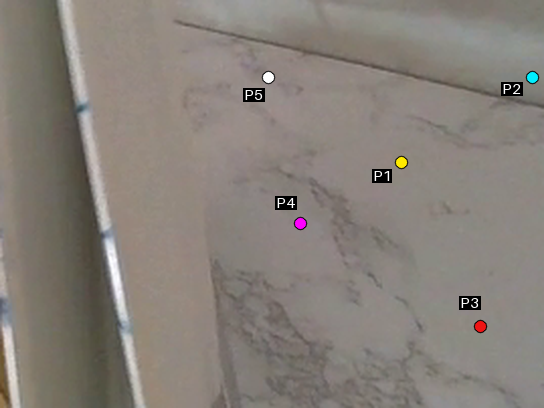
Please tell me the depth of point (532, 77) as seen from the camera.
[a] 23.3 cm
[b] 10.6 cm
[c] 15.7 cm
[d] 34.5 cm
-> d
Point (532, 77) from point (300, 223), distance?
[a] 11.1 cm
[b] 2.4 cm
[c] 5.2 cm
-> a
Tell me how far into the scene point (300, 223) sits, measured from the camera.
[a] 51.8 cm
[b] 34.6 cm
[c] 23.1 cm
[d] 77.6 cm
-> b
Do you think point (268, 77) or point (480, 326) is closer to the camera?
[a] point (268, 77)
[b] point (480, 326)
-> b
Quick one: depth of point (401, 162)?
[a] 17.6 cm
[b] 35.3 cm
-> b
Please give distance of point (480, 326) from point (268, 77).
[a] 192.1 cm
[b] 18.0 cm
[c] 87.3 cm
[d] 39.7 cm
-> b
